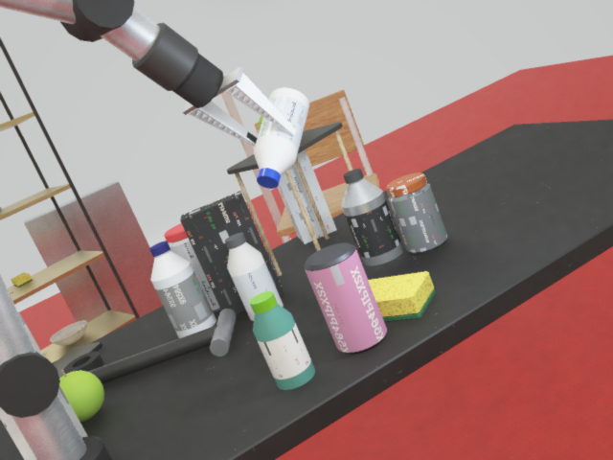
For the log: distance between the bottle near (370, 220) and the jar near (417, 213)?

7.5 cm

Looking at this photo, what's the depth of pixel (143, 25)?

76.8 cm

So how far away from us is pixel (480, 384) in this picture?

199.6 cm

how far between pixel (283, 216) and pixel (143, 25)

210.0 cm

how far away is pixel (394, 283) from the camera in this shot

87.8 cm

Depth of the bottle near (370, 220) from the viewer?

103.1 cm

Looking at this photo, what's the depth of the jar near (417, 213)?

100.0 cm

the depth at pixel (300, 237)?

132.3 cm

